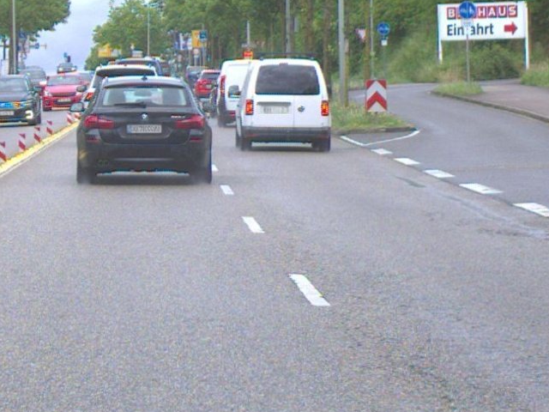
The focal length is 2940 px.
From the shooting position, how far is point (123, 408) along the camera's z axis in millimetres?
13201

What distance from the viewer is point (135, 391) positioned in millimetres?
14020

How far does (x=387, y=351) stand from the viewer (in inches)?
641

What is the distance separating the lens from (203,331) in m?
17.3

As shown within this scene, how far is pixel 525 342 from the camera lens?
56.0ft

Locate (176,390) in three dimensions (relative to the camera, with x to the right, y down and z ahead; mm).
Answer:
(-468, 875, 14018)

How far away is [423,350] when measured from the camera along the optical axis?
16437 mm

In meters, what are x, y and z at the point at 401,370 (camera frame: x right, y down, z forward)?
(0.66, 0.85, 15.36)

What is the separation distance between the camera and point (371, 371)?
598 inches

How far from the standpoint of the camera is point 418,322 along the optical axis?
18.2 metres

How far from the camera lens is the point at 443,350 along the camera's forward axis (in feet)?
54.1

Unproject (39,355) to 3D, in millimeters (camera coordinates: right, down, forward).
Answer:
(-1249, 794, 15644)
